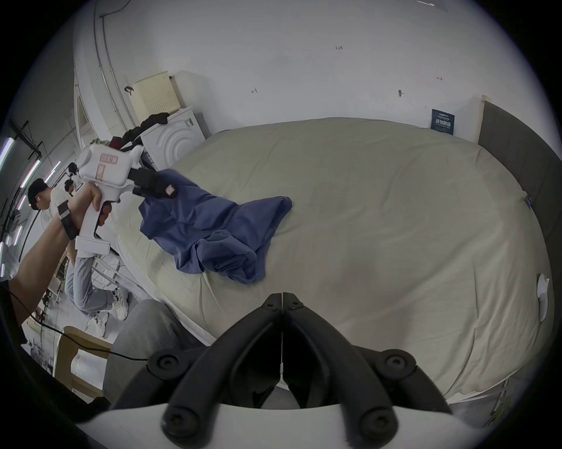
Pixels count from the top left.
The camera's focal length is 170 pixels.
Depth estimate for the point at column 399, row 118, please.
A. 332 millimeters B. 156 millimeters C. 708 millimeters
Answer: C. 708 millimeters
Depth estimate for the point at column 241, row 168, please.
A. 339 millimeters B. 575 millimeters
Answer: B. 575 millimeters
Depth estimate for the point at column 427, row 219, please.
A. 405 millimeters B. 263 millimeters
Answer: B. 263 millimeters
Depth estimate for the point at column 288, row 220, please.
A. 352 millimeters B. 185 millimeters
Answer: A. 352 millimeters
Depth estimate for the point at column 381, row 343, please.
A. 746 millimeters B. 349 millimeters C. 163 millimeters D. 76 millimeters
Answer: C. 163 millimeters
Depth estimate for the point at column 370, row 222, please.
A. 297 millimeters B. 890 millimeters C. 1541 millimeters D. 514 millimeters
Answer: A. 297 millimeters
